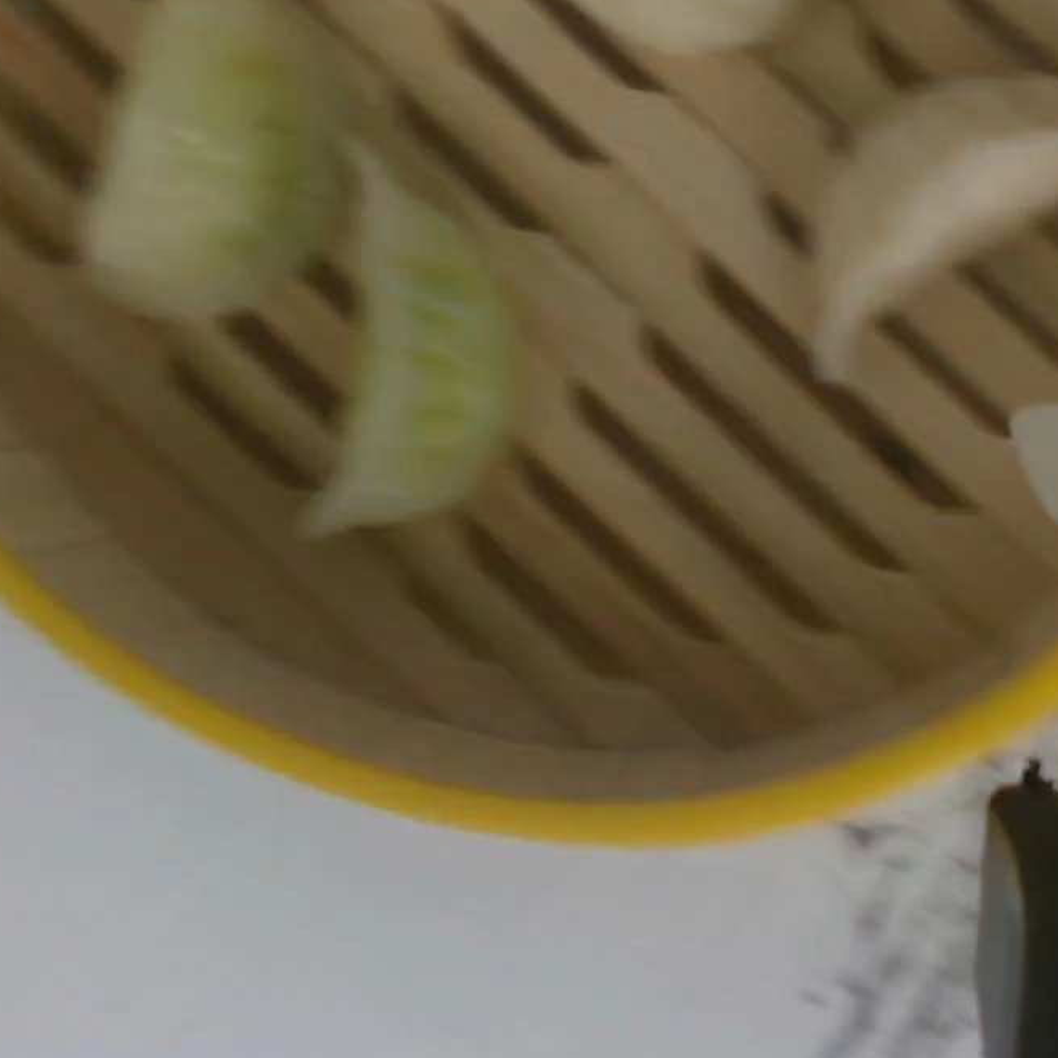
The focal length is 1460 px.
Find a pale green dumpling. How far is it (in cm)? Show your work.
Pixel: (214, 209)
Endpoints: (114, 112), (339, 170)
Size in pixels = sqrt((339 - 114)**2 + (170 - 112)**2) = 232 px
Real size ~ 3.3 cm
Distance = focal length * real size / size in pixels = 1460 * 3.3 / 232 = 20.8 cm
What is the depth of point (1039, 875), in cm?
10.1
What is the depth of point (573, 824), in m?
0.210
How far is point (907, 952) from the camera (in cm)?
24.9
